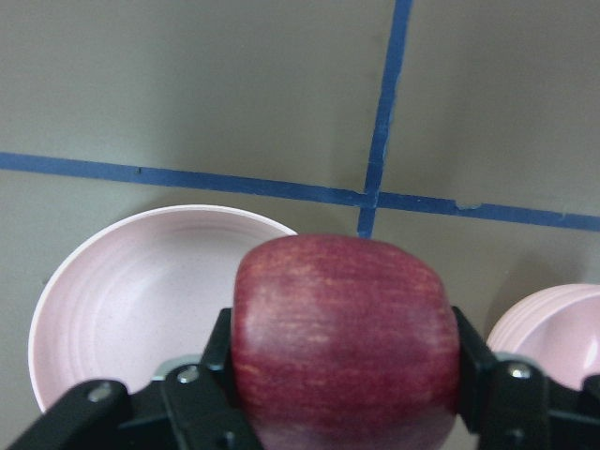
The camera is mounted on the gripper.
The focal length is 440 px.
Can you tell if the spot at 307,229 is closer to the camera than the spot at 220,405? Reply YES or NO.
NO.

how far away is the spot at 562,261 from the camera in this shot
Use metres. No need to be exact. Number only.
0.29

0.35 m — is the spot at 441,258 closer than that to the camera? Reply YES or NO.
YES.

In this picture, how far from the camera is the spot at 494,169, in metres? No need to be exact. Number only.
0.27

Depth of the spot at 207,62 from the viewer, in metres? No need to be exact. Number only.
0.24

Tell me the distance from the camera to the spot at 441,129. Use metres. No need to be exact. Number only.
0.26

